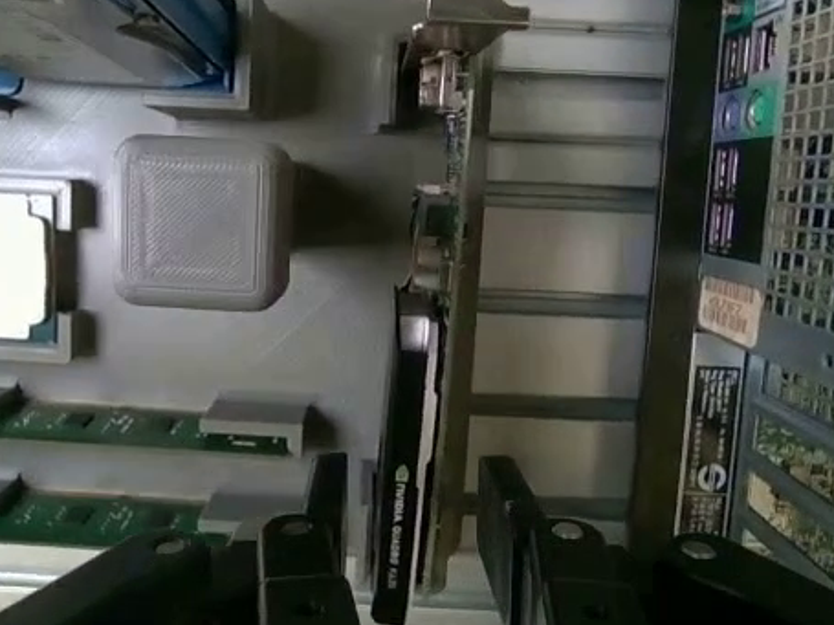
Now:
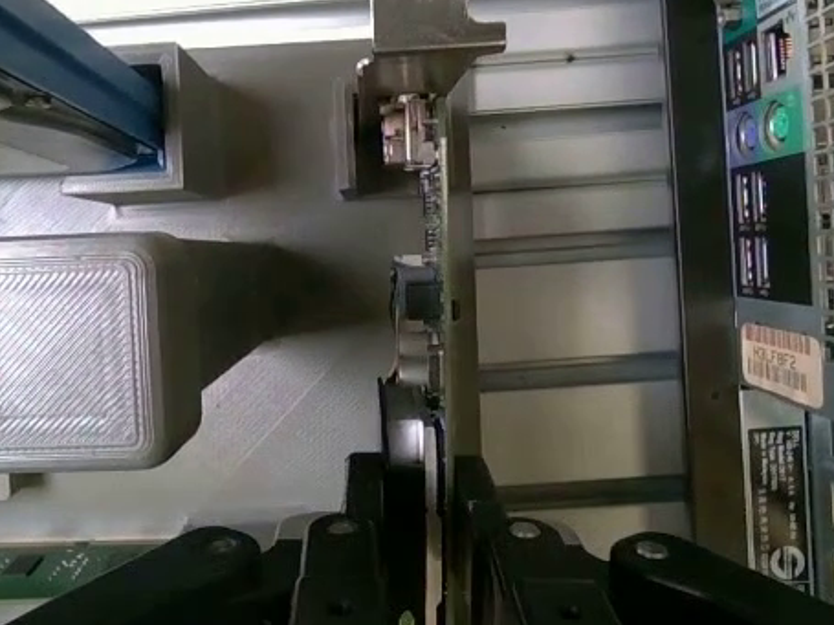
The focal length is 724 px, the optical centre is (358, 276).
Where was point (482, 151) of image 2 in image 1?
[502, 103]
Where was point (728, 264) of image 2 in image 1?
[700, 225]
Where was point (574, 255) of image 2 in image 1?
[571, 204]
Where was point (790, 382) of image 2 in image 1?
[734, 326]
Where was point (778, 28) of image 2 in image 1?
[769, 27]
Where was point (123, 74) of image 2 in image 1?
[211, 4]
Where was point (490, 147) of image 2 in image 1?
[508, 100]
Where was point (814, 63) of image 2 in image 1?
[792, 62]
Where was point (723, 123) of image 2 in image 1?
[713, 103]
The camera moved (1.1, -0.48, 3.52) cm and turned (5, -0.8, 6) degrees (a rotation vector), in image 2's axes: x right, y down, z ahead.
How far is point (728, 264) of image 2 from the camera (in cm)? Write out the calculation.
Match in image 1: (700, 225)
Lens distortion: small
Corrected for the turn = (700, 225) rotated by (-5, 0.8, -6) degrees = (707, 252)
Parallax in x = 707 - 728 = -21 px
Pixels from centre = 707 - 358 = 349 px
Depth = (focal length × move right - pixels from centre × move ahead) / parallax = (724 × 1.1 - 349 × 3.52) / (-21) = (796.4 - 1228.48) / (-21) = -432.08 / (-21) = 20.6 cm
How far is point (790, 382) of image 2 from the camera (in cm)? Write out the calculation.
Match in image 1: (734, 326)
Lens distortion: small
Corrected for the turn = (734, 326) rotated by (-5, 0.8, -6) degrees = (756, 350)
Parallax in x = 756 - 790 = -34 px
Pixels from centre = 756 - 358 = 398 px
Depth = (focal length × move right - pixels from centre × move ahead) / parallax = (724 × 1.1 - 398 × 3.52) / (-34) = (796.4 - 1400.96) / (-34) = -604.56 / (-34) = 17.8 cm
